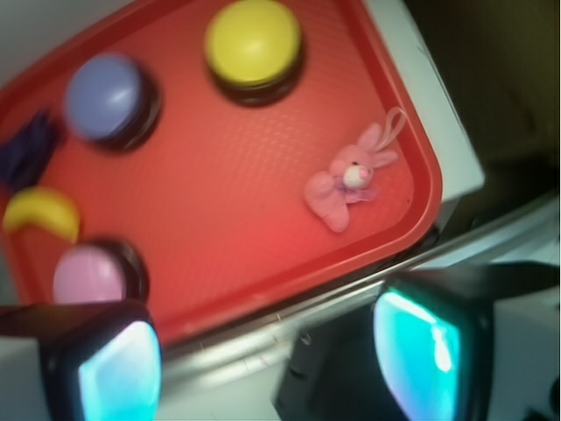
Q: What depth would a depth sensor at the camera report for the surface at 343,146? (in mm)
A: Approx. 247 millimeters
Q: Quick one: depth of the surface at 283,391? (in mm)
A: Approx. 221 millimeters
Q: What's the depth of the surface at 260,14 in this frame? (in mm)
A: Approx. 218 millimeters
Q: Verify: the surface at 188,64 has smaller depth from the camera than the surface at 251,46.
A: No
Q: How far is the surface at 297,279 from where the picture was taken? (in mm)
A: Approx. 243 millimeters
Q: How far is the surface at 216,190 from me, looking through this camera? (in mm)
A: Approx. 259 millimeters
